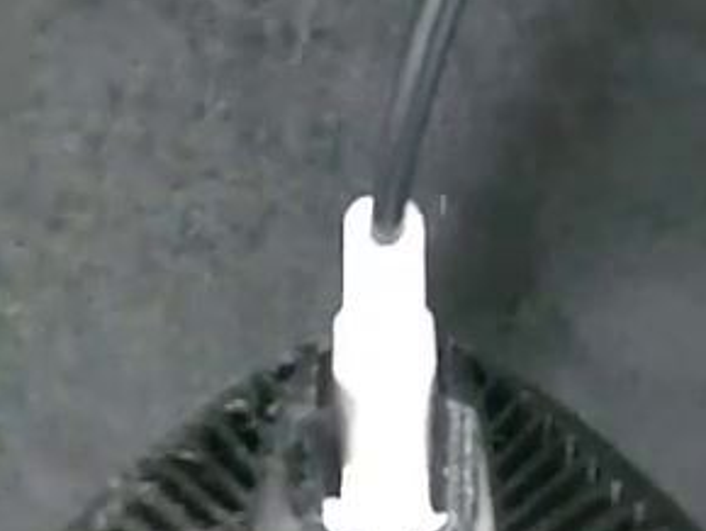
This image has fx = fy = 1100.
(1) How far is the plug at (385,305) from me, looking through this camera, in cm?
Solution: 12.0 centimetres.
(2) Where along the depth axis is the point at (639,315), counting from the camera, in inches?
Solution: 5.5 inches.
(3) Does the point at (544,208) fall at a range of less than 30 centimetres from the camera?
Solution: Yes.
